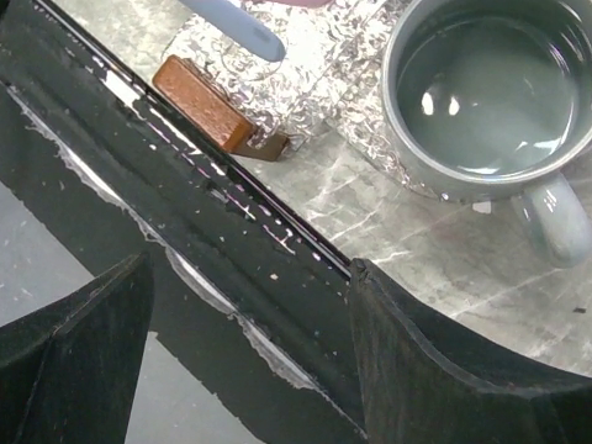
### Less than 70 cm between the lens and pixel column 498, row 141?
Yep

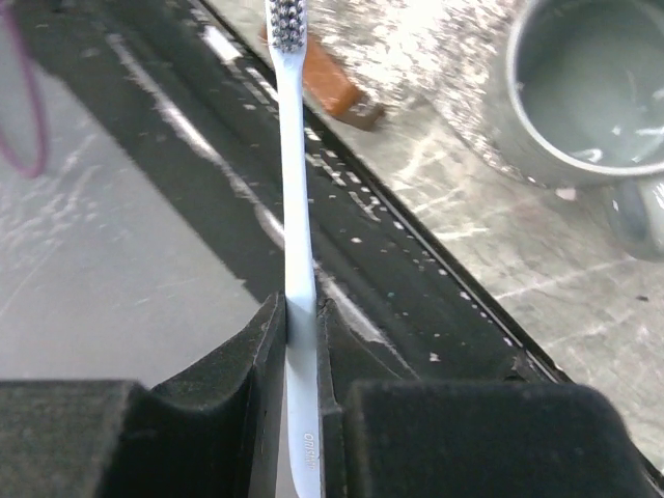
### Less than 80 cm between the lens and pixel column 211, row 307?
Yep

